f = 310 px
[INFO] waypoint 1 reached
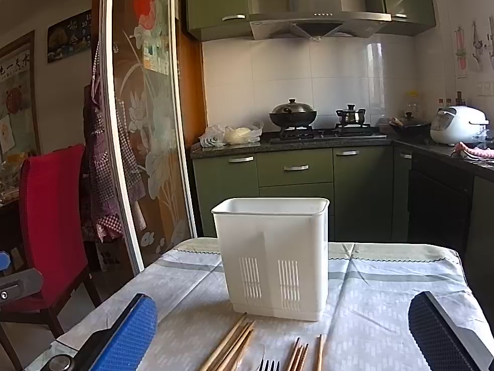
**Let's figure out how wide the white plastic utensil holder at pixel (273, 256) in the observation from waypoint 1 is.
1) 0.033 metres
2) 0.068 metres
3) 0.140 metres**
3

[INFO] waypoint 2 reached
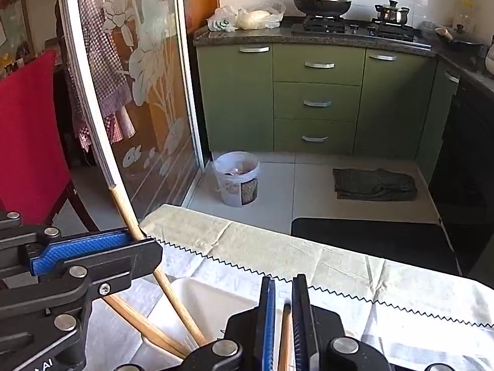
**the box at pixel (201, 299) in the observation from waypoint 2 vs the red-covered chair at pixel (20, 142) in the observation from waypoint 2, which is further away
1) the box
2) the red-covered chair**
2

